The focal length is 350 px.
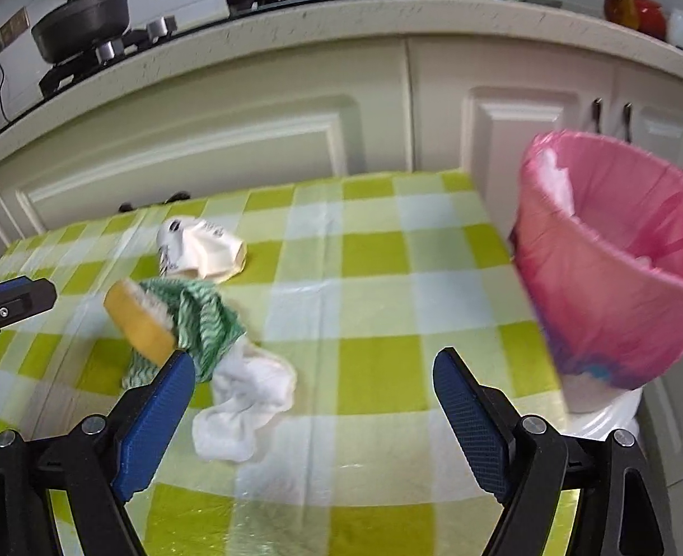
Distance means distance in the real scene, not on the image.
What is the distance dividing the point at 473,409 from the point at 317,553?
0.131 m

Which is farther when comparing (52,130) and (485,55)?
(52,130)

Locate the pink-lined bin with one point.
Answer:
(620, 259)

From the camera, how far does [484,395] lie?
8.6 cm

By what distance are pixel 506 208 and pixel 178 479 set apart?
1.595ft

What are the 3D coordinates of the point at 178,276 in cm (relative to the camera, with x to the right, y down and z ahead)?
(-13.5, 0.0, 26.6)

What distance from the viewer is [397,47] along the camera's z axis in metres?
0.302

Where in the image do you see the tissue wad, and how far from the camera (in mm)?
[245,405], 180 mm

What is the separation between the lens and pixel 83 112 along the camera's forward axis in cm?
32.2

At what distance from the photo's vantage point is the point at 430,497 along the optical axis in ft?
0.514

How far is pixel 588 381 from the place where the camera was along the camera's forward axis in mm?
247

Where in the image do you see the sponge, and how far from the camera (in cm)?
(139,323), 19.4 cm

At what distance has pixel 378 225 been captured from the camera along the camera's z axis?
32.3 cm

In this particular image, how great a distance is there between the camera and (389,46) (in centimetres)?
30.1

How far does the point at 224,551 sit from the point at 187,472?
5.8 centimetres

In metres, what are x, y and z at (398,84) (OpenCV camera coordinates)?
(0.066, -0.211, 0.335)

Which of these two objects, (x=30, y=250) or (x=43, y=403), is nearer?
(x=43, y=403)

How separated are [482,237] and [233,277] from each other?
0.744ft

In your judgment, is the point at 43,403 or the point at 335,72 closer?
the point at 43,403

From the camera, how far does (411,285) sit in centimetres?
26.6
